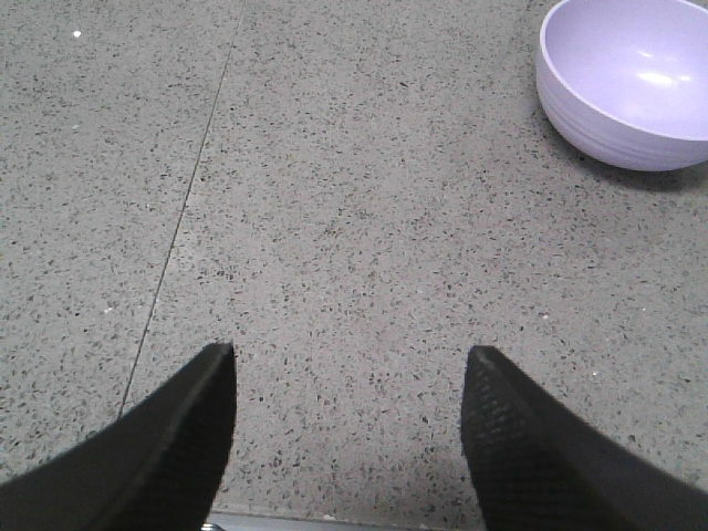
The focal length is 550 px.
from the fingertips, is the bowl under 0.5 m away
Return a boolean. true
